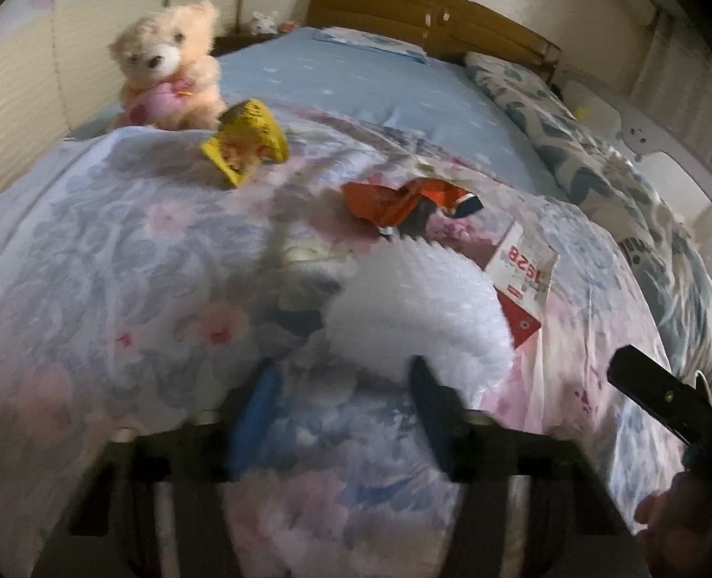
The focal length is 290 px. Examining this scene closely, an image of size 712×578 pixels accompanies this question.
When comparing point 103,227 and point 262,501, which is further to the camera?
point 103,227

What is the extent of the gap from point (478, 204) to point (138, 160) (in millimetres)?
296

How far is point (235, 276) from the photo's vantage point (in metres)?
0.157

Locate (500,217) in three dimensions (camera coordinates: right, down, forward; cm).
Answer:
(13.8, -6.7, 25.0)

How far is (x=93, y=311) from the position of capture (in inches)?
4.79

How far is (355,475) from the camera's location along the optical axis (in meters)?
0.109

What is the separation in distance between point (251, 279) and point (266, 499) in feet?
0.376

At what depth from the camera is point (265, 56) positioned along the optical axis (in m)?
0.774

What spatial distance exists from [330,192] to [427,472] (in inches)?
7.67

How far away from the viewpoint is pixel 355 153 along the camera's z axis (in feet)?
0.851

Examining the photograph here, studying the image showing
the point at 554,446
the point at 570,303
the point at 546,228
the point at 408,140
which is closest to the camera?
the point at 554,446

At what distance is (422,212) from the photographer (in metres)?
0.183

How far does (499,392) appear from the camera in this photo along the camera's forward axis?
0.478 feet

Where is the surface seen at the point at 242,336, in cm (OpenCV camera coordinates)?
(-5.6, 2.4, 13.8)

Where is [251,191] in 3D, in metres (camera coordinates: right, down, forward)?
(-0.078, -0.073, 0.202)

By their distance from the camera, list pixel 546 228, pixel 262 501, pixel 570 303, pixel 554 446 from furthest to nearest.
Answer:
pixel 546 228 → pixel 570 303 → pixel 262 501 → pixel 554 446

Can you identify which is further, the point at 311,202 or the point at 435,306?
the point at 311,202

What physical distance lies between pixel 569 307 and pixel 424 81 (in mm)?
1077

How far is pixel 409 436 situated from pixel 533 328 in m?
0.093

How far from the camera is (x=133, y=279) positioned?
14.0cm

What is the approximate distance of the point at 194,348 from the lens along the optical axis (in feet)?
0.419

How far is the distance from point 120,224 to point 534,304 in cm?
28.4

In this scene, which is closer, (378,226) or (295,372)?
(295,372)
